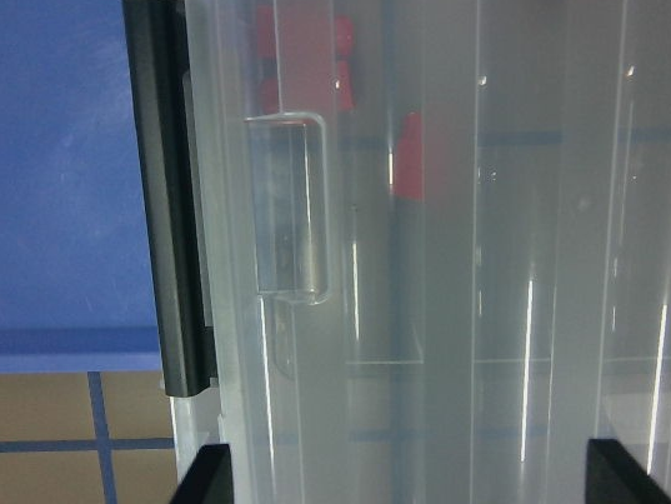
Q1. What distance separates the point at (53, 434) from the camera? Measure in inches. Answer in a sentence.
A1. The distance between the lens and the point at (53, 434) is 18.8 in.

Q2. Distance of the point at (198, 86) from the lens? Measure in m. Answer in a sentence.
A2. The point at (198, 86) is at a depth of 0.246 m.

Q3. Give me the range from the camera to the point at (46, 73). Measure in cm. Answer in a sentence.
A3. The camera is separated from the point at (46, 73) by 40.9 cm.

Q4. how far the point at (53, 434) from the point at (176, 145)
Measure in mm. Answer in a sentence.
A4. A straight line from the point at (53, 434) to the point at (176, 145) would be 340 mm long.

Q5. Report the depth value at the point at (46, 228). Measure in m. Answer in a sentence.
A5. Along the camera's viewing axis, the point at (46, 228) is 0.435 m out.

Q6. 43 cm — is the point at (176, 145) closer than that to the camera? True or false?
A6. True.

